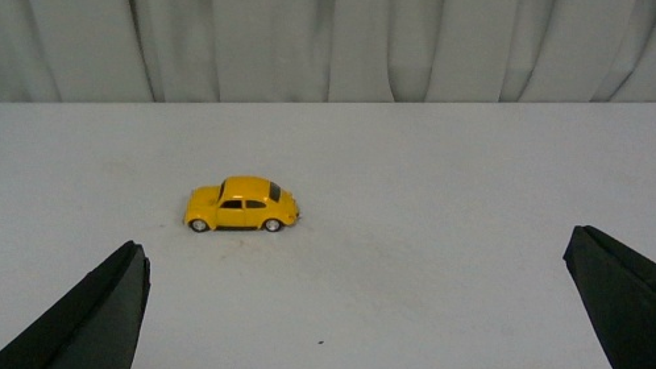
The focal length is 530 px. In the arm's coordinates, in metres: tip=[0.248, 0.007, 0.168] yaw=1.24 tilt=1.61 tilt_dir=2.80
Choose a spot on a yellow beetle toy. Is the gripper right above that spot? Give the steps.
Yellow beetle toy: at (243, 204)
Going straight down, the gripper lands: below the image
Offset right in the image ~ -0.055 m
Offset up in the image ~ 0.302 m
Image right, in the arm's axes = (cos(yaw), sin(yaw)) = (cos(1.24), sin(1.24)) = (0.325, 0.946)
Image up, in the arm's axes = (-sin(yaw), cos(yaw)) = (-0.946, 0.325)
Move = offset right * image right + offset up * image up = -0.055 * (0.325, 0.946) + 0.302 * (-0.946, 0.325) = (-0.304, 0.046) m
New position = tip + move = (0.248, 0.007) + (-0.304, 0.046) = (-0.056, 0.053) m
Length of the move = sqrt((-0.304)**2 + 0.046**2) = 0.307 m
Lined up (within 0.02 m)? 0.307 >= 0.02, so no
